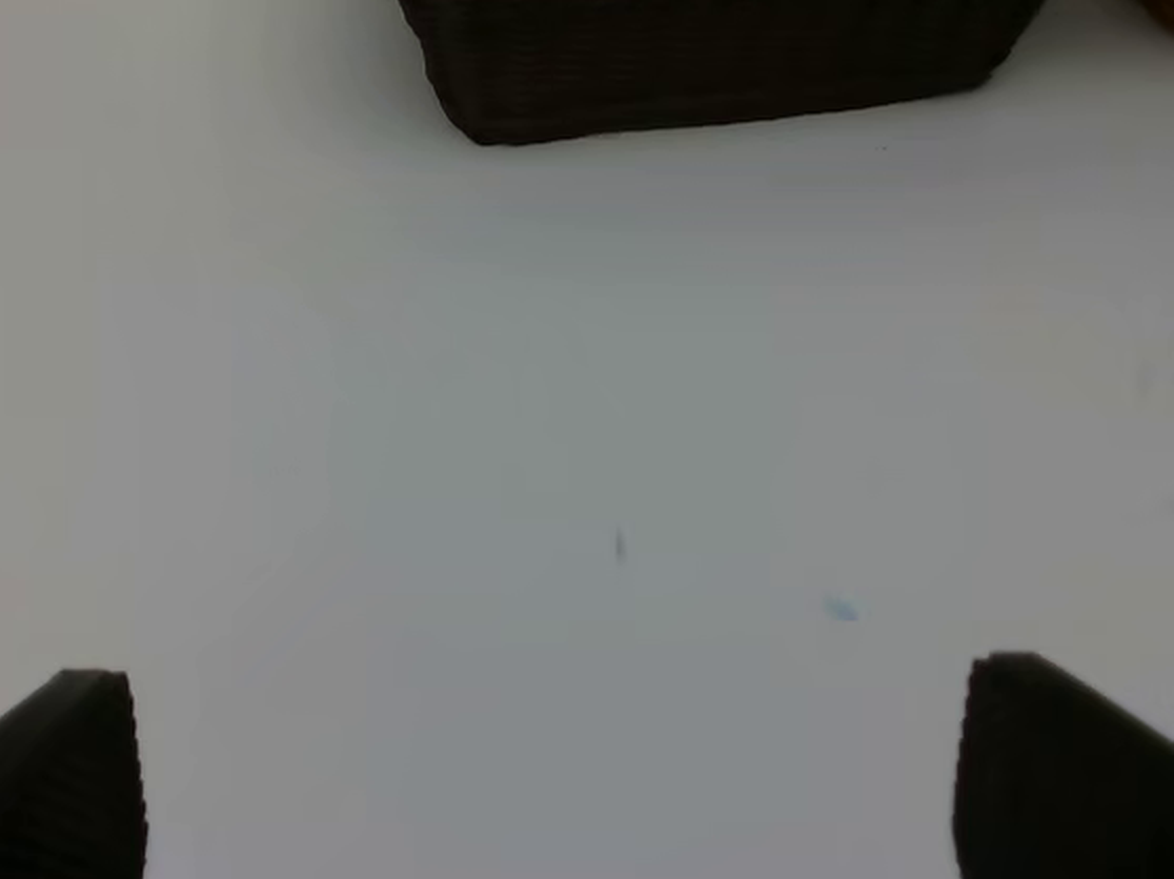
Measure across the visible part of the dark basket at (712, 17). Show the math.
Physical size ≈ 24.8 cm
Edge pixels: (405, 11), (1036, 11)
Apparent size = 1036 − 405 = 631 px
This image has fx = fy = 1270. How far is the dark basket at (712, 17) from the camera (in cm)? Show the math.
Distance from the camera = focal length × physical size ÷ apparent size = 1270 × 24.8 ÷ 631 = 49.9 cm
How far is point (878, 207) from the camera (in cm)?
51.2
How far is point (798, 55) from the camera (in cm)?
51.1
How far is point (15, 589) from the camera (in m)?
0.412
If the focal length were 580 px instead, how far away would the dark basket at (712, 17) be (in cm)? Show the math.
Distance from the camera = focal length × physical size ÷ apparent size = 580 × 24.8 ÷ 631 = 22.8 cm
